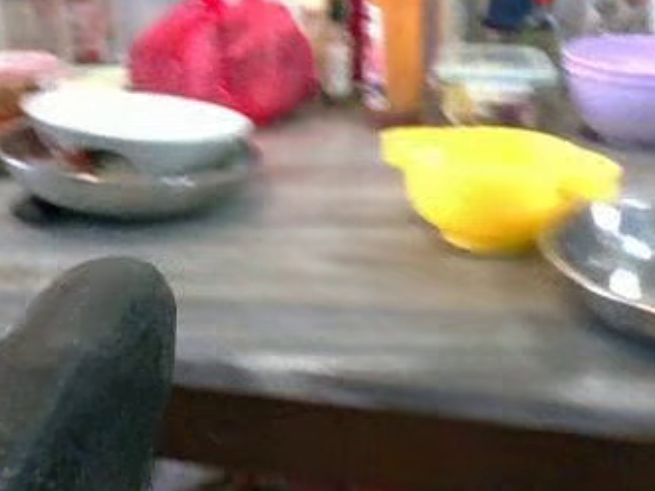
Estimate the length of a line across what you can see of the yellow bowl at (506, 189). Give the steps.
Physical size ≈ 12.0 cm
Edge pixels: (407, 189), (618, 189)
Size in the image = 618 - 407 = 211 px
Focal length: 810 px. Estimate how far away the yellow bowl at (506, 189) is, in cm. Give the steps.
Distance from the camera = focal length * physical size / size in the image = 810 * 12.0 / 211 = 46.1 cm
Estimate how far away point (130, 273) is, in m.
0.092
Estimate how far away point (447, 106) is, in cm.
71.9
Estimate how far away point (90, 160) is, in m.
0.504
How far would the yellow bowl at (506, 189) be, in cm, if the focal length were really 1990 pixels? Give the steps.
Distance from the camera = focal length * physical size / size in the image = 1990 * 12.0 / 211 = 113.2 cm
